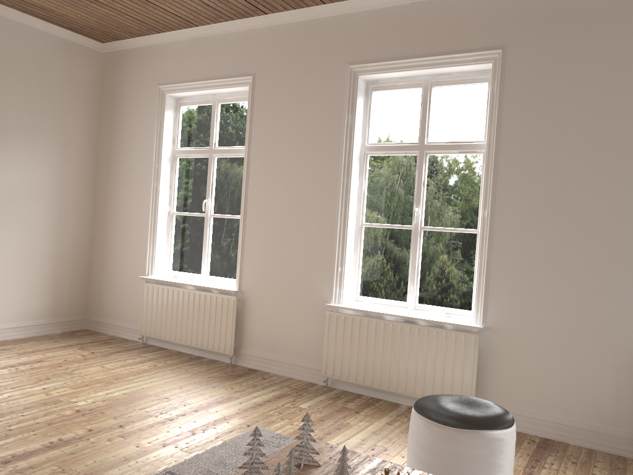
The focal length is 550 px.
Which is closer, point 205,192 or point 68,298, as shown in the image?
point 205,192

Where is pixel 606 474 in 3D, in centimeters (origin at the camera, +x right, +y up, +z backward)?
(163, -133, -308)

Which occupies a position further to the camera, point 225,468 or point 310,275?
point 310,275

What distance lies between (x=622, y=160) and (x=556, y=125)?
18.2 inches

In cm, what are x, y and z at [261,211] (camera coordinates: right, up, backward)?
(-49, 23, -484)

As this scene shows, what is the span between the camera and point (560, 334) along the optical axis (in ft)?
11.7

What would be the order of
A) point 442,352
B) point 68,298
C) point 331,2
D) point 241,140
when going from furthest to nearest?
point 68,298 > point 241,140 > point 331,2 > point 442,352

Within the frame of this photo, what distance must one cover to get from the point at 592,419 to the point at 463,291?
118cm

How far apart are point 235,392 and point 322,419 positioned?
0.79 m

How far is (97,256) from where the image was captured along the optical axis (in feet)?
19.5

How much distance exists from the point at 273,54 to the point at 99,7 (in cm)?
161

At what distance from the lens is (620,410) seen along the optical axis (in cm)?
339

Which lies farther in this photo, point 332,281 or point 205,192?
point 205,192

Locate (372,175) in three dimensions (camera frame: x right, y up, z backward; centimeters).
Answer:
(46, 51, -452)

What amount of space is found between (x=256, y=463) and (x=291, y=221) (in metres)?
2.80

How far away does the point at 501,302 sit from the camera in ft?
12.4

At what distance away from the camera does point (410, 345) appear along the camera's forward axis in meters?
4.02

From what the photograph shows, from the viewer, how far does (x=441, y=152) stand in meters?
4.21

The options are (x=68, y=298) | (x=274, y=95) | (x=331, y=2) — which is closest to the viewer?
(x=331, y=2)

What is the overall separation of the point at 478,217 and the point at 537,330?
91 centimetres

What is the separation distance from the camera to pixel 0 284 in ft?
17.0

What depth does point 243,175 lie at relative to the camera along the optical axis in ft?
16.4

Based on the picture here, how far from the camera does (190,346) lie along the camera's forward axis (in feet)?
16.8
